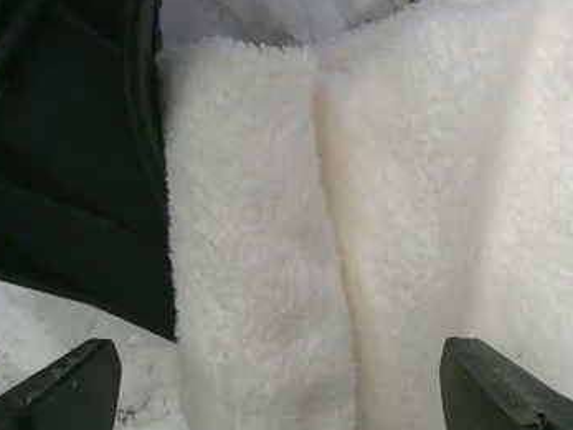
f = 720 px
| the spot at pixel [491, 366] vs the spot at pixel [76, 152] farther | the spot at pixel [76, 152] |
| camera range to the spot at pixel [383, 425] | 0.19 m |
| shallower of the spot at pixel [369, 50] and the spot at pixel [89, 232] | the spot at pixel [89, 232] |
| distance camera to the spot at pixel [435, 83] | 0.19 m |
| straight-line distance the spot at pixel [435, 83] to the spot at pixel [383, 425] | 0.09 m |
